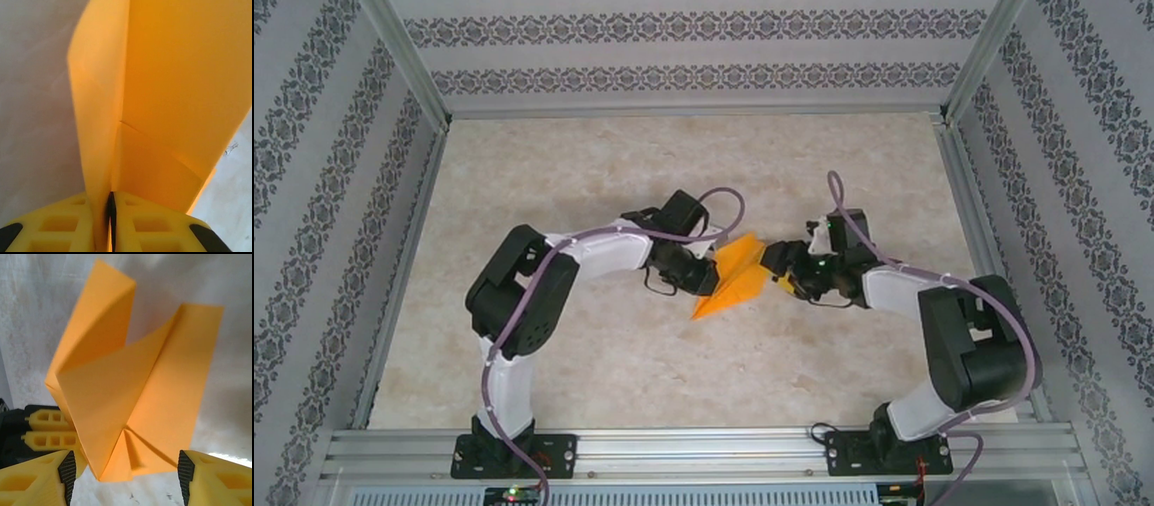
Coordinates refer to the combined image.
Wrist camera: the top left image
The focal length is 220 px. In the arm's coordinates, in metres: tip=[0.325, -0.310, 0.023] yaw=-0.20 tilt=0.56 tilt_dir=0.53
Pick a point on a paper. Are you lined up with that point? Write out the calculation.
Paper: pixel (181, 69)
Where the gripper would land: (106, 201)
Gap right in the picture ≈ 0.040 m
Gap up in the picture ≈ 0.058 m
Picture right, in the arm's axes = (cos(yaw), sin(yaw)) = (cos(-0.20), sin(-0.20)) = (0.980, -0.199)
Picture up, in the arm's axes = (-sin(yaw), cos(yaw)) = (0.199, 0.980)
Move = gap right * picture right + gap up * picture up = 0.040 * (0.980, -0.199) + 0.058 * (0.199, 0.980) = (0.051, 0.049) m
New position = tip + move = (0.325, -0.310) + (0.051, 0.049) = (0.376, -0.261) m
Distance to move = sqrt(0.051^2 + 0.049^2) = 0.071 m
Lined up (within 0.02 m)? 0.071 >= 0.02, so no
